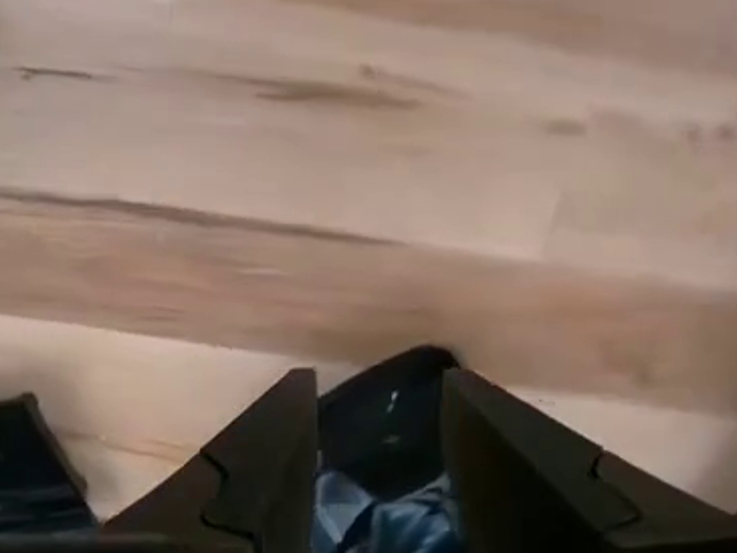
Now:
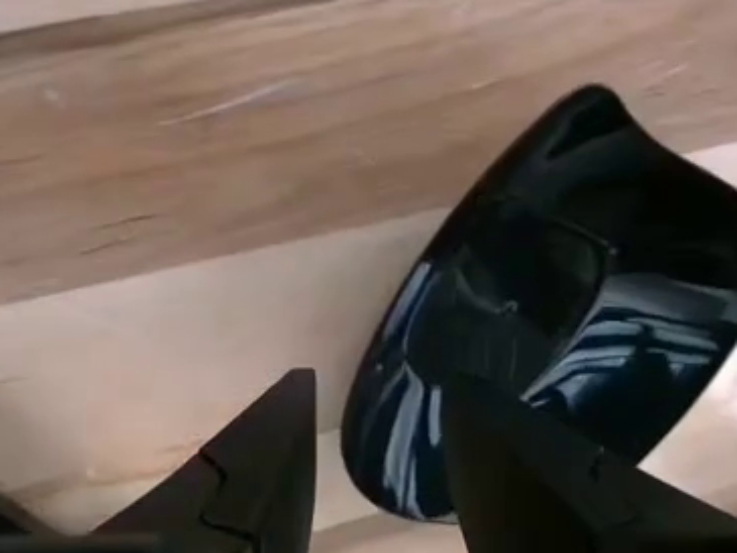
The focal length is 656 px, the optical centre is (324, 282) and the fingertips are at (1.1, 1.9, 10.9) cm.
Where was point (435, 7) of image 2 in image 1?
[388, 261]
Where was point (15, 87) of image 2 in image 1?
[143, 229]
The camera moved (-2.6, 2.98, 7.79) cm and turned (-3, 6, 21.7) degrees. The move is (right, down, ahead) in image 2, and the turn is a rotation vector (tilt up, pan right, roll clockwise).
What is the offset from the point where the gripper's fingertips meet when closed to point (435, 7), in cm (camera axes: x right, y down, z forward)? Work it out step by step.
Same point in image 1: (388, 261)
Lens distortion: small
Without the rotation = (388, 261) rotated by (3, -6, -21.7) degrees = (302, 218)
Disparity in y = 218 - 7 = 211 px
Pixels from centre = 218 - 282 = -64 px
Depth = (focal length × move down - pixels from centre × move ahead) / disparity = (656 × 2.98 - (-64) × 7.79) / 211 = (1954.88 - (-498.56)) / 211 = 2453.44 / 211 = 11.6 cm
Right of the camera = (x - centre x) × depth / focal length = (435 - 324) × 11.6 / 656 = 2.0 cm
Down from the camera = (y - centre y) × depth / focal length = (7 - 282) × 11.6 / 656 = -4.9 cm
Offset = (right, down, depth) - fingertips = (2.0, -4.9, 11.6) - (1.1, 1.9, 10.9) = (0.9, -6.8, 0.7) cm
Between the fingers? no
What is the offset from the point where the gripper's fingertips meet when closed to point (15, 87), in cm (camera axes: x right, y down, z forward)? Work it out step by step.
Same point in image 1: (143, 229)
Lens distortion: small
Without the rotation = (143, 229) rotated by (3, -6, -21.7) degrees = (54, 279)
Disparity in y = 279 - 87 = 192 px
Pixels from centre = 279 - 282 = -3 px
Depth = (focal length × move down - pixels from centre × move ahead) / disparity = (656 × 2.98 - (-3) × 7.79) / 192 = (1954.88 - (-23.37)) / 192 = 1978.25 / 192 = 10.3 cm
Right of the camera = (x - centre x) × depth / focal length = (15 - 324) × 10.3 / 656 = -4.9 cm
Down from the camera = (y - centre y) × depth / focal length = (87 - 282) × 10.3 / 656 = -3.1 cm
Offset = (right, down, depth) - fingertips = (-4.9, -3.1, 10.3) - (1.1, 1.9, 10.9) = (-6.0, -5.0, -0.6) cm
Between the fingers? no
